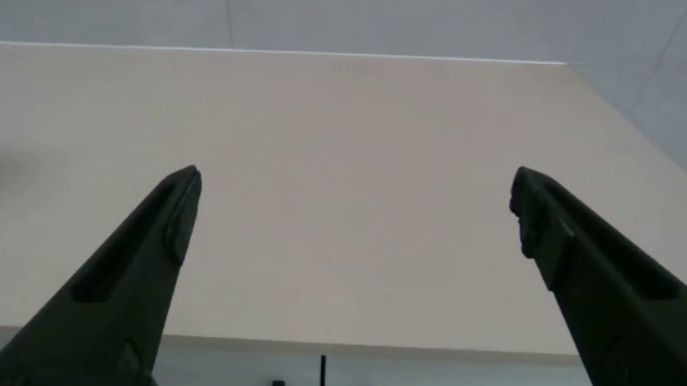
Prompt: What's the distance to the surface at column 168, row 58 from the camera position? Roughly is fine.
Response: 648 mm

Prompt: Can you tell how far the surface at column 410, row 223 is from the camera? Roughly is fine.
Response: 402 mm

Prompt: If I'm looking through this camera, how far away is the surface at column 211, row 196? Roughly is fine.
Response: 414 mm

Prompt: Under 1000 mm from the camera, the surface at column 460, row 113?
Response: yes

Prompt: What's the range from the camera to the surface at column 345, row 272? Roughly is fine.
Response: 356 mm

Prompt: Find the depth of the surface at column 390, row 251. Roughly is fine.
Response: 375 mm

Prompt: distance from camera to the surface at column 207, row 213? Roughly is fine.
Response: 396 mm

